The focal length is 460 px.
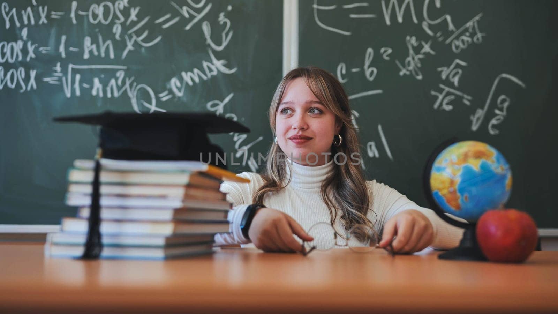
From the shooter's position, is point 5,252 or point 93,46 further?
point 93,46

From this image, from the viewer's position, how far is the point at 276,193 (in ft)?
6.35

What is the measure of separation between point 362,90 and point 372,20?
0.35m

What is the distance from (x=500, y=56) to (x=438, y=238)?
153cm

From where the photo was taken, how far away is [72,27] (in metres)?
2.31

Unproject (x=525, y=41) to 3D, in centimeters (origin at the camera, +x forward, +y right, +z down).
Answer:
(231, 123, -57)

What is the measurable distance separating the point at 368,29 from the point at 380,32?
6cm

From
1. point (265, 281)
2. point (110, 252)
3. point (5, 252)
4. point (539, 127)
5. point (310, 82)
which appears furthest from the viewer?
point (539, 127)

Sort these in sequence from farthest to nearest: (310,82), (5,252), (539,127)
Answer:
1. (539,127)
2. (310,82)
3. (5,252)

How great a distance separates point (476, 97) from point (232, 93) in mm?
1209

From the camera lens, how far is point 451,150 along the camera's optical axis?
857 mm

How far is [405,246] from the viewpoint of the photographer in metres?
0.93

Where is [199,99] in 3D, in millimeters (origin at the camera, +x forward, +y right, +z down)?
(2301, -393, -286)

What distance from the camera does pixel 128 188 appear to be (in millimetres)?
710

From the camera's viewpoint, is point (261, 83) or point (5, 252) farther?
point (261, 83)

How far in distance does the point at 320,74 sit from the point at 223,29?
0.67 m

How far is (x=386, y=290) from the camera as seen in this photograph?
1.40 ft

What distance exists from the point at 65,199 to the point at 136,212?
5.72ft

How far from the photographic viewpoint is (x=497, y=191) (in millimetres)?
809

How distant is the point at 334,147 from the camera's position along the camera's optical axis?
2.06m

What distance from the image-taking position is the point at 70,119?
713mm

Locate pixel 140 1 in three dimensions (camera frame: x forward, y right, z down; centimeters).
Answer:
(234, -70, -78)
